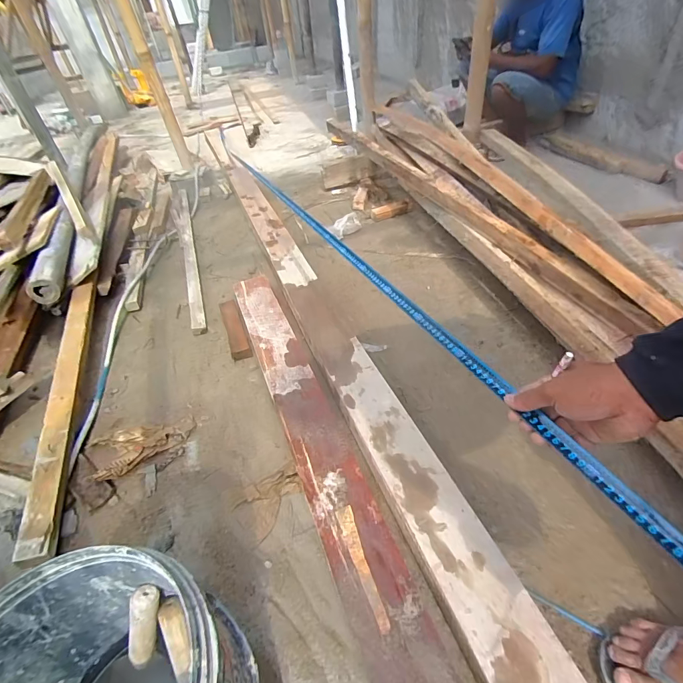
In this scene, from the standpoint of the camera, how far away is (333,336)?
1.119 m

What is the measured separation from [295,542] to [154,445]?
1.454ft

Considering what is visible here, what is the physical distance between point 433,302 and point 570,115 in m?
1.748

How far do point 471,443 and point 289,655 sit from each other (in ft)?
1.793

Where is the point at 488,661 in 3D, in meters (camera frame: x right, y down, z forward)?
(0.210, 0.458, 0.539)

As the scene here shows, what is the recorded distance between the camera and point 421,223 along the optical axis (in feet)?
5.728

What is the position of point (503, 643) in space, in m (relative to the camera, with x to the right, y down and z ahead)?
(0.237, 0.442, 0.552)

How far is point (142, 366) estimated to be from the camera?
122.7cm

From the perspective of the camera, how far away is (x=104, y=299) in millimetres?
1484

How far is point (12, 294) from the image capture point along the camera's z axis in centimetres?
134.9

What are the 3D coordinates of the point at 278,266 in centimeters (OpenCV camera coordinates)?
(-23.7, -28.2, 142.8)

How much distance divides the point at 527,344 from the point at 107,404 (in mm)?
1251

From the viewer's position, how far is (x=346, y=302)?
1304 millimetres

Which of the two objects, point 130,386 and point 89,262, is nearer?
point 130,386

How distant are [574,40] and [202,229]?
6.819 feet

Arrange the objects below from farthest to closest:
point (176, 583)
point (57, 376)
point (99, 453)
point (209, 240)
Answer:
1. point (209, 240)
2. point (57, 376)
3. point (99, 453)
4. point (176, 583)

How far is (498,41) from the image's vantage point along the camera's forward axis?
213.6 centimetres

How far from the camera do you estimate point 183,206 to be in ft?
6.939

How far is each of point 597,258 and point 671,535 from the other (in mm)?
794

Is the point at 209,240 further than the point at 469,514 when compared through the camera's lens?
Yes

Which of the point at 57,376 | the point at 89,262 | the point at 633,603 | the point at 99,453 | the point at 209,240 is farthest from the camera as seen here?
the point at 209,240

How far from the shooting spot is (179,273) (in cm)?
167.8

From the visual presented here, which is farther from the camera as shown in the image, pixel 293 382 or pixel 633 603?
pixel 293 382
